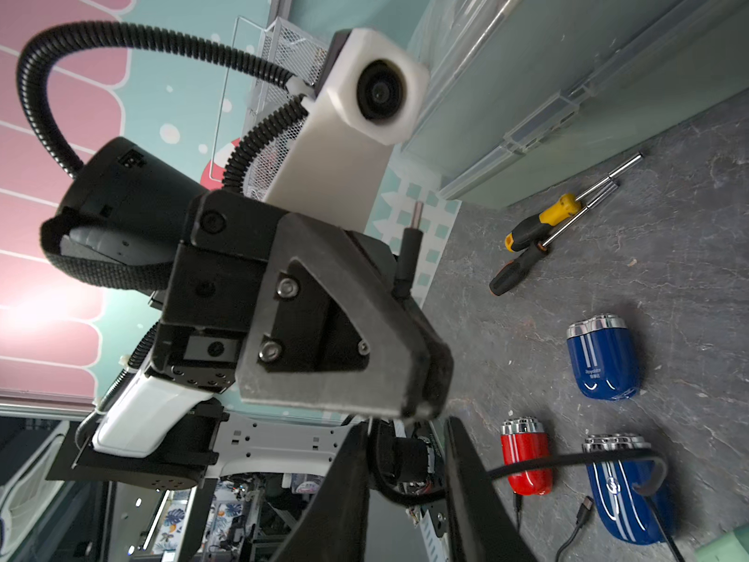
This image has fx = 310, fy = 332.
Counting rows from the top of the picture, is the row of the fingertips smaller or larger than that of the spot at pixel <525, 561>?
smaller
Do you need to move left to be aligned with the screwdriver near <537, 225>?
no
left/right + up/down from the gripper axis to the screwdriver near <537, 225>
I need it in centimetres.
17.1 cm right, 4.3 cm down
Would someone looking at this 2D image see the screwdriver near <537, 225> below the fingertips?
no
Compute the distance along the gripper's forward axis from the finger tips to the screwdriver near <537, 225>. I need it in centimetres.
32.9 cm
